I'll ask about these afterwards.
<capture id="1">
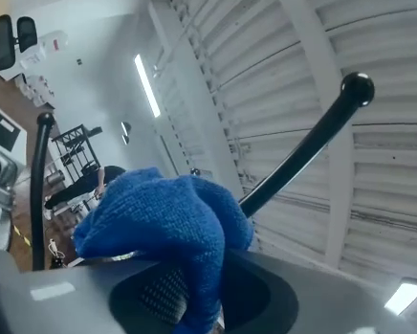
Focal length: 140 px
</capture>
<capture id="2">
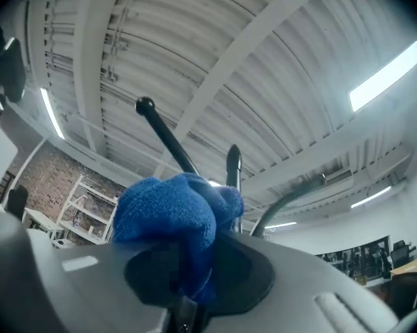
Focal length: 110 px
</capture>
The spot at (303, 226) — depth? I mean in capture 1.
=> 1.62 m from the camera.
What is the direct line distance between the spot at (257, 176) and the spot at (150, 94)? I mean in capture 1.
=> 2.19 m or so.
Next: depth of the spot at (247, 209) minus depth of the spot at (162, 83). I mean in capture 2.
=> 2.23 m behind.
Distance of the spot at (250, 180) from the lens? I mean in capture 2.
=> That's 2.29 m.
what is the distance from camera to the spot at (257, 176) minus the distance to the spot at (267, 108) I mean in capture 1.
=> The spot at (257, 176) sits 0.55 m further back.
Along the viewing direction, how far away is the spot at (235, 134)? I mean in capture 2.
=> I'd estimate 1.60 m.
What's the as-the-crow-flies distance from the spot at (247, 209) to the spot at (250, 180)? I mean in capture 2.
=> Close to 1.58 m.
